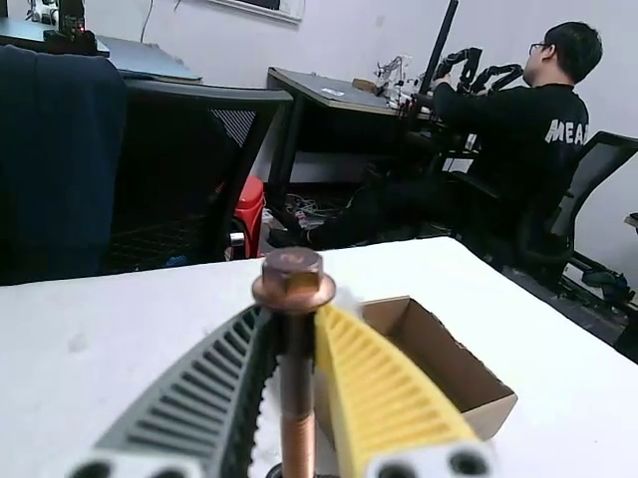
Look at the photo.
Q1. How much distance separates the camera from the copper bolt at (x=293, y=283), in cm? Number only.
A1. 11

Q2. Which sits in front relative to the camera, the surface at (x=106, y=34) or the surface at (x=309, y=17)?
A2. surface at (x=106, y=34)

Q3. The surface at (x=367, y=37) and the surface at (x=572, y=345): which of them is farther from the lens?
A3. surface at (x=367, y=37)

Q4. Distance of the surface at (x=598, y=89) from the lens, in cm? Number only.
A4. 180

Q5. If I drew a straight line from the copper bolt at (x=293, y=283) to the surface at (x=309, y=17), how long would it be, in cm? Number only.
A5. 194

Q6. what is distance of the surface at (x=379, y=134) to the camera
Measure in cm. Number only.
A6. 218

